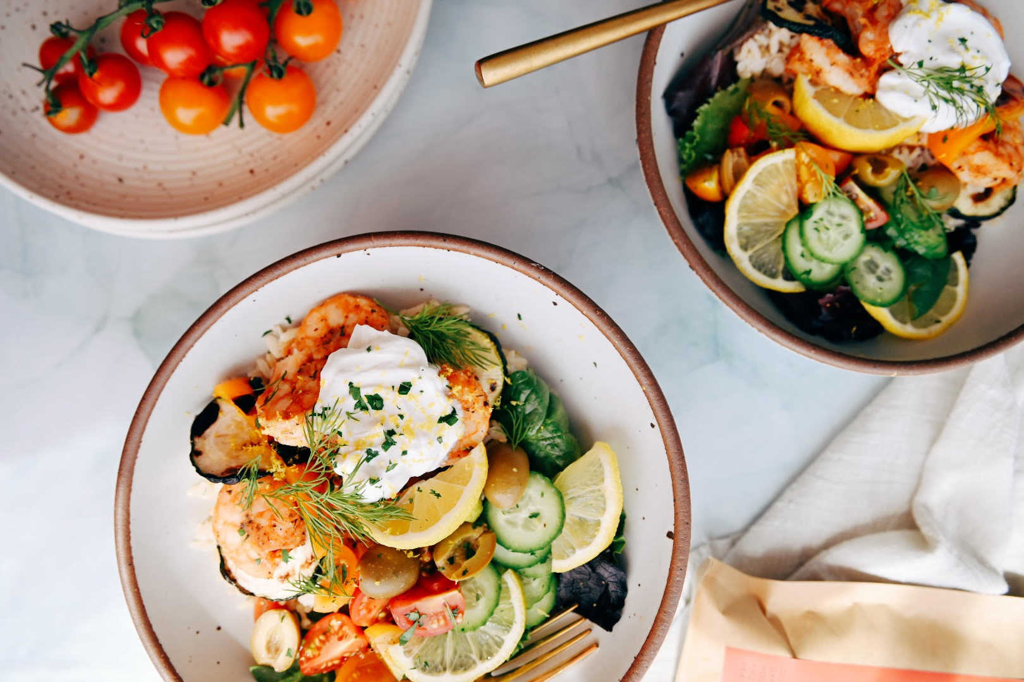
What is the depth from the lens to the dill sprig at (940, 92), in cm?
59.7
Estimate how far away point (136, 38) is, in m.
0.626
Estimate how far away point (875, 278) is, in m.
0.618
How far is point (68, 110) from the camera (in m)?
0.623
